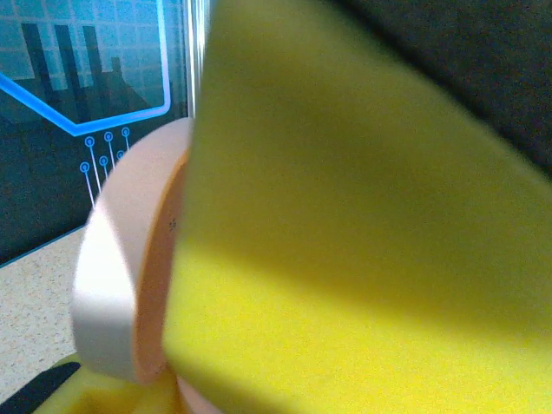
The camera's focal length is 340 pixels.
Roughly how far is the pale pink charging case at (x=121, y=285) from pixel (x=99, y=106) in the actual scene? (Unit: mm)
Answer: I get 607 mm.
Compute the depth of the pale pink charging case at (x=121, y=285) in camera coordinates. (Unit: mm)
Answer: About 38 mm.
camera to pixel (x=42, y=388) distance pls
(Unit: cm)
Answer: About 5.3 cm.
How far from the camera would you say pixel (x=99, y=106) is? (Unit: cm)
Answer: It's 55.2 cm away.
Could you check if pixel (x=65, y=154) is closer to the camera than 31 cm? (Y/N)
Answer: N
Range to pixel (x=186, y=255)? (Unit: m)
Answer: That's 0.030 m.
